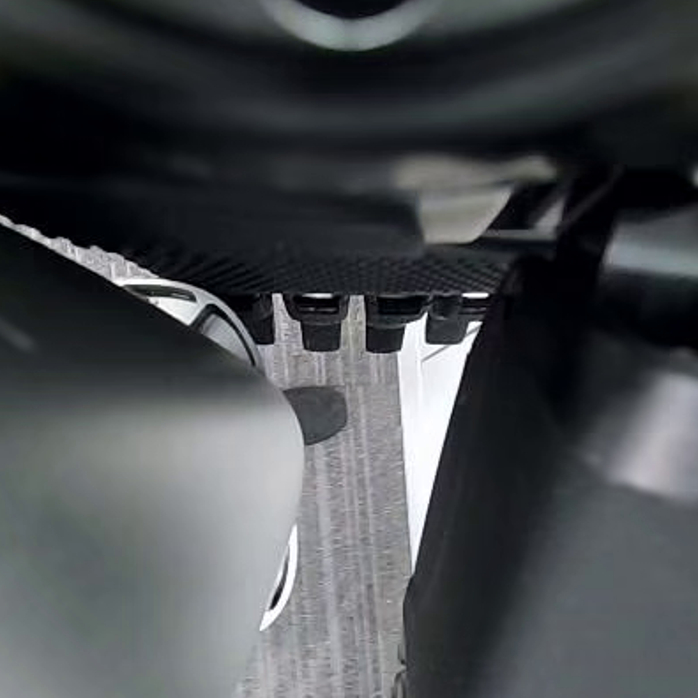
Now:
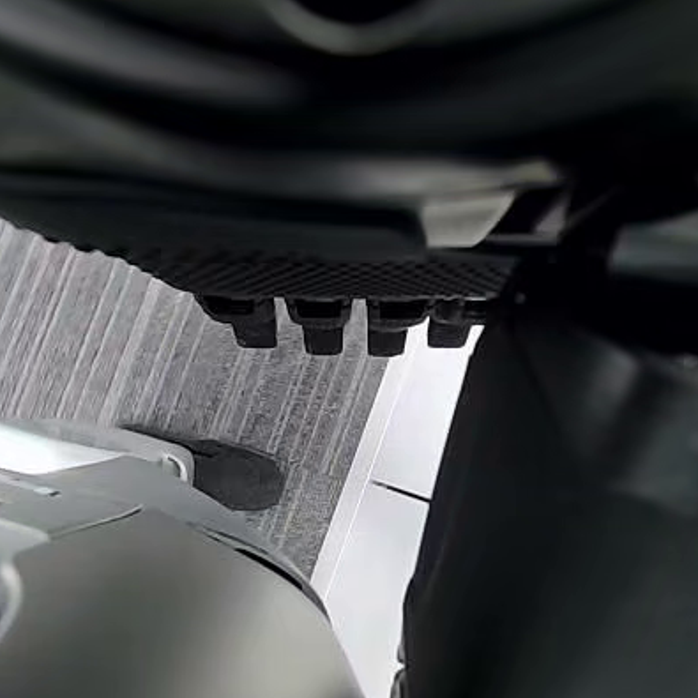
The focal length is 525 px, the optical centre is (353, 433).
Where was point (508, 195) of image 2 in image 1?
on the gripper
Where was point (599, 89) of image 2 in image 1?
on the gripper
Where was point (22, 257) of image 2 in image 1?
hidden
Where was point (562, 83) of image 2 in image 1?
on the gripper
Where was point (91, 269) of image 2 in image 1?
hidden
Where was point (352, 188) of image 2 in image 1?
on the gripper
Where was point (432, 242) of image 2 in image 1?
on the gripper
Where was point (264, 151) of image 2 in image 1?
on the gripper
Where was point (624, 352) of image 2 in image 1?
on the gripper
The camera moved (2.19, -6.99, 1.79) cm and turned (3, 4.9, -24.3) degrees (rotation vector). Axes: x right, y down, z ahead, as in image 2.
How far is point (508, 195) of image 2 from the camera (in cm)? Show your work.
In image 1: it moves with the camera, so can't triangulate
Estimated depth ~ 5.4 cm
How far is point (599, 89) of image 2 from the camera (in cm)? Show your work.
In image 1: it moves with the camera, so can't triangulate
Estimated depth ~ 4.2 cm
